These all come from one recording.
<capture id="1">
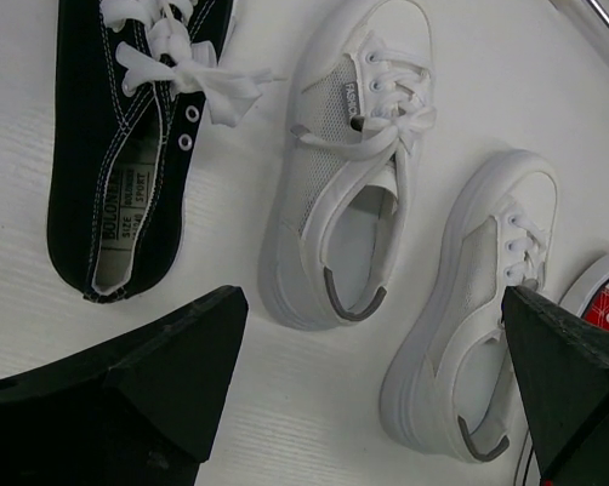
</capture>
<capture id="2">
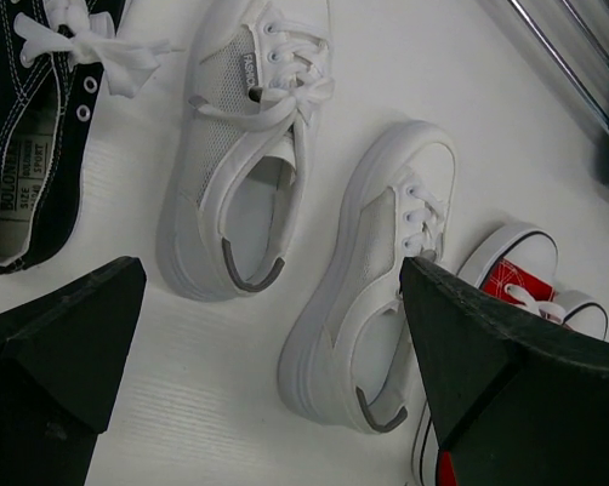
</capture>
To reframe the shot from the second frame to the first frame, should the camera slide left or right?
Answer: Left.
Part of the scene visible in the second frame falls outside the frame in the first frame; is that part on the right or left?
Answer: Right.
